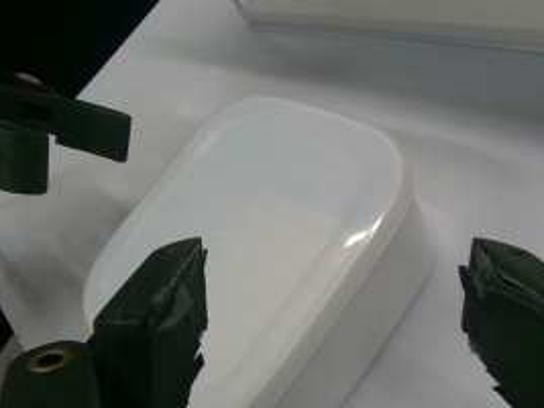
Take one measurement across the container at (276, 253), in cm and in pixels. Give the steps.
Real size ≈ 12.3 cm
Edge pixels: (154, 186), (372, 364)
Size in the image = √((372 − 154)² + (364 − 186)²) = 281 px
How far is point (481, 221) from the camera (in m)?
0.191
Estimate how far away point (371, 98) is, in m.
0.255
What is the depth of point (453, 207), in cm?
20.0
